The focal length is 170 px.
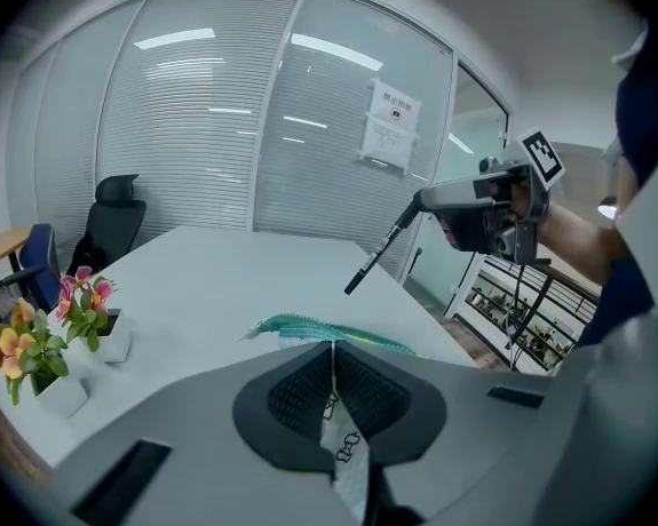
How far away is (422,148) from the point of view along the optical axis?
89.4 centimetres

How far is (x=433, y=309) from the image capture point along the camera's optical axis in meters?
1.998

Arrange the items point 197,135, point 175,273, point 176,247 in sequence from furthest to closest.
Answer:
point 197,135, point 176,247, point 175,273

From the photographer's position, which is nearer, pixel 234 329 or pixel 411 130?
pixel 234 329

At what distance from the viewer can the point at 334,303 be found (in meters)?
0.443

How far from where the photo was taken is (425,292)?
218.4 centimetres

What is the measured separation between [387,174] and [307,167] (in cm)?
47.4

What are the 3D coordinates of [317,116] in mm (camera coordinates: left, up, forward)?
(61, 745, 712)

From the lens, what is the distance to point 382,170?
91.0 cm

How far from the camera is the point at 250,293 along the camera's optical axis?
41.2cm

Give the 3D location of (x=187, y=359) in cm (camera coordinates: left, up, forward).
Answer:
(23.1, -15.9, 21.5)

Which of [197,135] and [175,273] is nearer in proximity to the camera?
[175,273]

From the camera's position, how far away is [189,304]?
321mm

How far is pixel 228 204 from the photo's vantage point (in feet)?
2.594

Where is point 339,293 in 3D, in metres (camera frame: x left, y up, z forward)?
(-0.029, -0.087, 0.489)

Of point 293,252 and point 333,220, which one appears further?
point 333,220

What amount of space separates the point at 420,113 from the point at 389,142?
1.092 ft

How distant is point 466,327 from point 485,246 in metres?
2.287

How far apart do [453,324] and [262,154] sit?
2.453m

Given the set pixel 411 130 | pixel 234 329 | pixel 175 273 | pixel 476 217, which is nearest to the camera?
pixel 476 217

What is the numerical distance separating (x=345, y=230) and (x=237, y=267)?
0.666 metres

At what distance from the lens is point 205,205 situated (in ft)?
2.494

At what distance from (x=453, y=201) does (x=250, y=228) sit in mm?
904
